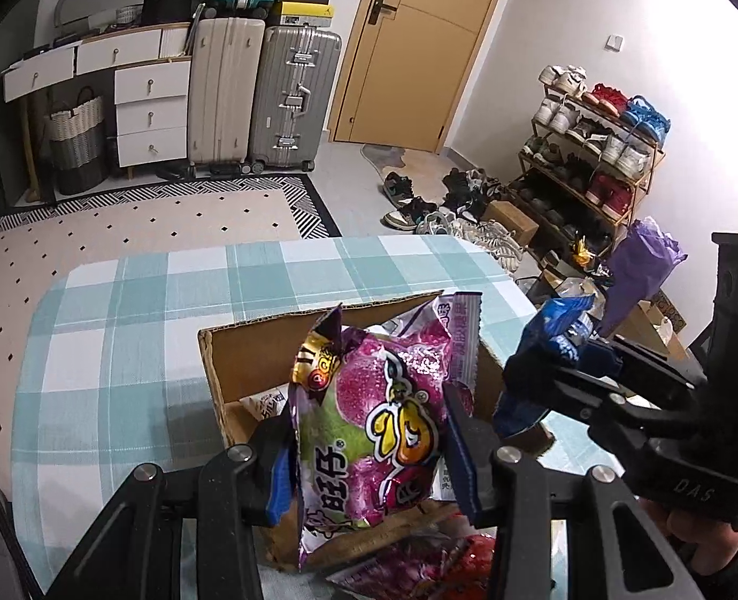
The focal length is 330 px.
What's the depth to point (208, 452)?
22.4 cm.
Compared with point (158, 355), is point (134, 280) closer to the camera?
Nope.
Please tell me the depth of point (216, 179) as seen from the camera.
134.0 cm.
